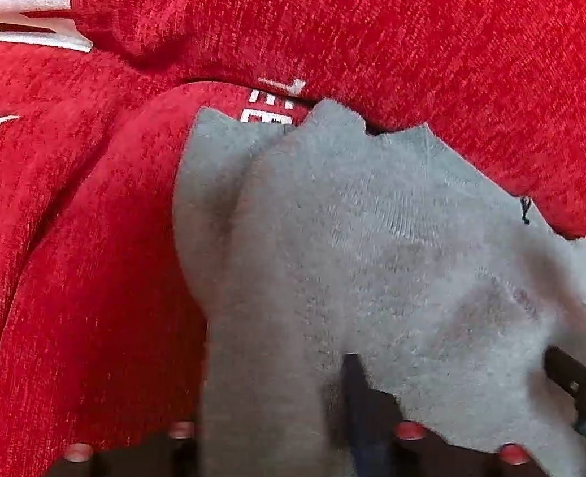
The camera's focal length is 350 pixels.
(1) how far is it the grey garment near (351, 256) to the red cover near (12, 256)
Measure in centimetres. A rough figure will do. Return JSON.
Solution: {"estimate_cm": 16}
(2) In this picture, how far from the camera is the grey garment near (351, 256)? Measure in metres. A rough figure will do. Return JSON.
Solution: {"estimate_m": 0.15}
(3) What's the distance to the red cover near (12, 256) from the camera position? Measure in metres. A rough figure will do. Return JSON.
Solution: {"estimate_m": 0.13}
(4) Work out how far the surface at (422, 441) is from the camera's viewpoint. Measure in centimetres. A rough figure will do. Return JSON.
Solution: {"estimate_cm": 7}
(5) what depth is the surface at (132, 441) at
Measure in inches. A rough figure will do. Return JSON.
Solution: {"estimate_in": 4}
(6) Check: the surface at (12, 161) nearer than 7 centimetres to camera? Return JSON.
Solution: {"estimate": false}
